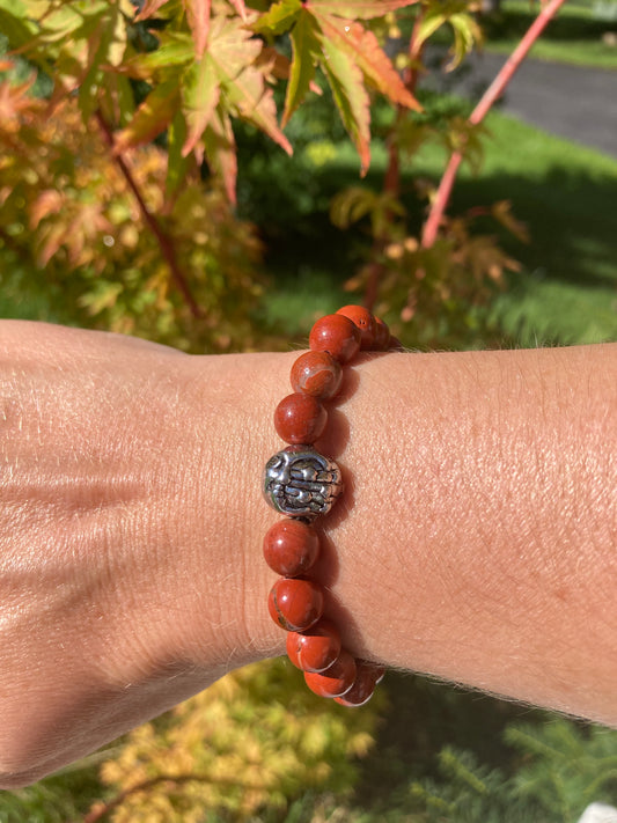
* **distance from camera to the red jasper bead at pixel [291, 548] (inches):** 6.4
* **closer to camera (the point at [553, 527] vs the point at [355, 72]):** point at [553, 527]
* **the silver charm bead at pixel [301, 482] depth estimate (inches):** 6.5
* **the silver charm bead at pixel [301, 482] distance from the red jasper bead at pixel [291, 548] (inches):** 0.4
* **range to the point at [251, 495] (inches):** 6.9
* **straight-line distance the point at [553, 527] to the point at [251, 495] (inches):** 2.0
